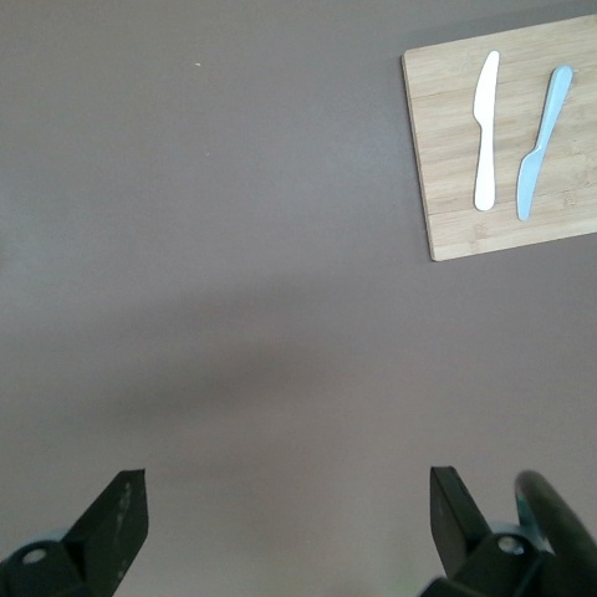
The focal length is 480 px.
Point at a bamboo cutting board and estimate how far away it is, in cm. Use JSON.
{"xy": [592, 189], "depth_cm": 55.5}
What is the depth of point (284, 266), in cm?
57.9
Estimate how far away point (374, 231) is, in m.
0.57
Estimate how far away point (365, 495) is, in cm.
62.7
